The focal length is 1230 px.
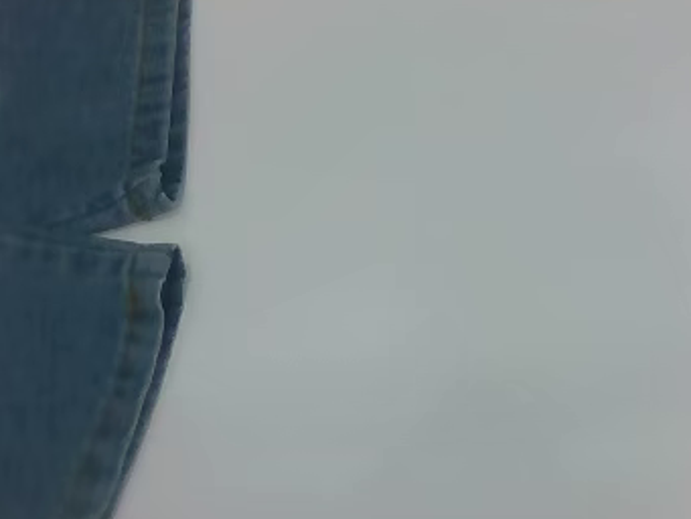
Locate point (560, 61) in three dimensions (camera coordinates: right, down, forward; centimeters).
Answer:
(9.6, -8.8, 55.9)

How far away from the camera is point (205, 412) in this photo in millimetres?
470

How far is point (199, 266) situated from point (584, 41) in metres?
0.204

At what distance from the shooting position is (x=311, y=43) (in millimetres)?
581

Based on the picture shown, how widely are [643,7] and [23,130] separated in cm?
28.8

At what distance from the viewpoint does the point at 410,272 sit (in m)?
0.499

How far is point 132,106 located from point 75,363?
0.135 meters

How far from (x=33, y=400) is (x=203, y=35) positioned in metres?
0.202

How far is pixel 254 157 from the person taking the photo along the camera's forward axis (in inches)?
21.41

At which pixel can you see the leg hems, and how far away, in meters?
[144, 319], 0.497 meters

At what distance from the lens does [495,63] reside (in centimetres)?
56.2

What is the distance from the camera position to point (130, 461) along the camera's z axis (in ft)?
1.513

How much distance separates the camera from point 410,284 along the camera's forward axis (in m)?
0.496

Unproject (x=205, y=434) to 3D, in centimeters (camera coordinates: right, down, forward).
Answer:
(-5.3, 6.6, 46.4)

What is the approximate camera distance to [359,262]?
19.86 inches
